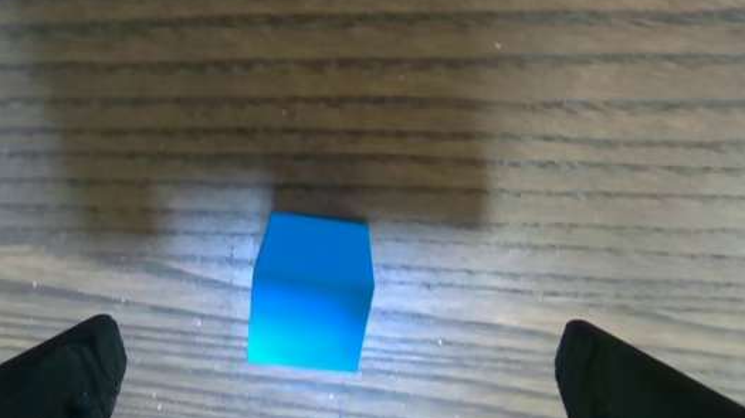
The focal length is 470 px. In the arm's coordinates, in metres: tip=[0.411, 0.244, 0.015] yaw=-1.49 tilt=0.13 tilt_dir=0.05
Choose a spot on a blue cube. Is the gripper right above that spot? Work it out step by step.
Blue cube: pixel (312, 291)
Spot straight below the gripper: (338, 330)
Offset right in the image ≈ -0.005 m
Offset up in the image ≈ 0.009 m
Image right, in the arm's axes = (cos(yaw), sin(yaw)) = (cos(-1.49), sin(-1.49)) = (0.081, -0.997)
Image up, in the arm's axes = (-sin(yaw), cos(yaw)) = (0.997, 0.081)
Move = offset right * image right + offset up * image up = -0.005 * (0.081, -0.997) + 0.009 * (0.997, 0.081) = (0.009, 0.006) m
Goal = tip + move = (0.411, 0.244) + (0.009, 0.006) = (0.420, 0.250) m
Distance to move = sqrt(0.009^2 + 0.006^2) = 0.011 m
Lined up (within 0.02 m)? 0.011 < 0.02, so yes
